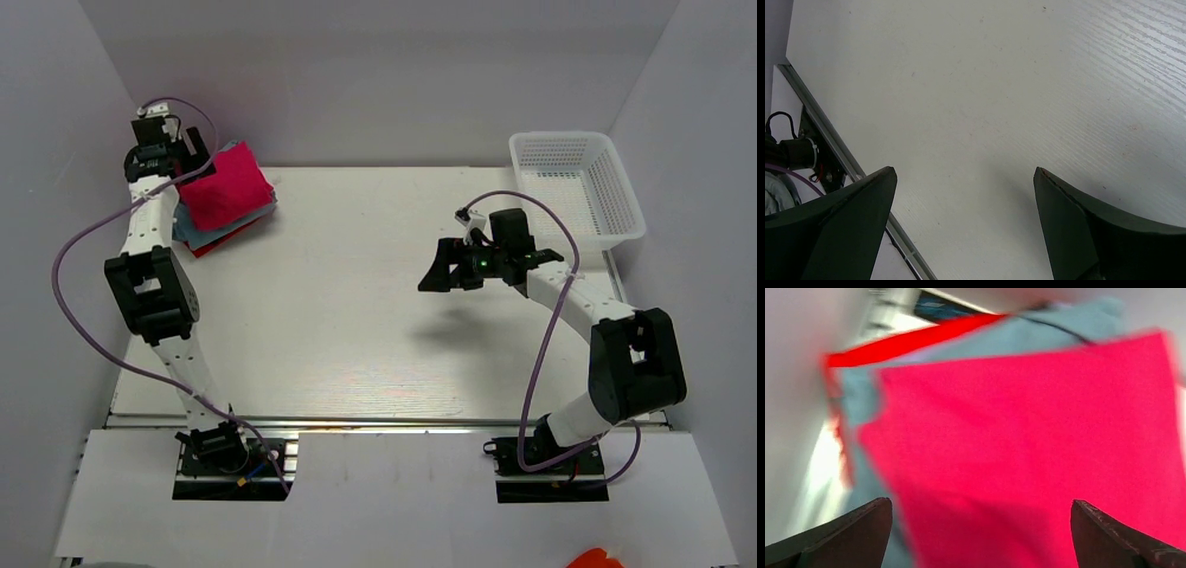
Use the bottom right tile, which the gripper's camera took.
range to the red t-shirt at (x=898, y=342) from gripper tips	23.3 centimeters
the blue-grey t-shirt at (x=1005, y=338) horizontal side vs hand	Right
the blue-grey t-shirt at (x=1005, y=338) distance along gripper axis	14.7 centimeters
